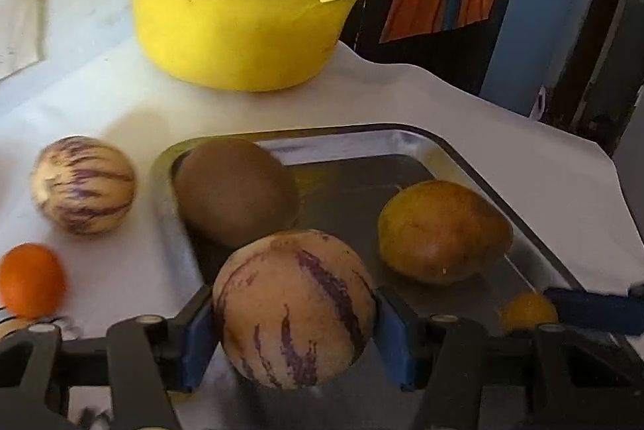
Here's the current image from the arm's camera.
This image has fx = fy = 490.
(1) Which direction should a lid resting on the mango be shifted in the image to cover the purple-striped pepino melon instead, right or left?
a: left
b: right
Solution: a
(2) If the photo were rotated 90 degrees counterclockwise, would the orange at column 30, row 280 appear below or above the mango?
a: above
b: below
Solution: b
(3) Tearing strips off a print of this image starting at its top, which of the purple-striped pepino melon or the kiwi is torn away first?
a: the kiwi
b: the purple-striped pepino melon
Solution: a
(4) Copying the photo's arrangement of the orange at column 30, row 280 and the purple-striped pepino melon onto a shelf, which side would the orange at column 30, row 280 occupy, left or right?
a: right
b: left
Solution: b
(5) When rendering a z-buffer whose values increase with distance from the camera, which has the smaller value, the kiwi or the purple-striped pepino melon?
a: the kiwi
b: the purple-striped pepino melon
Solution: b
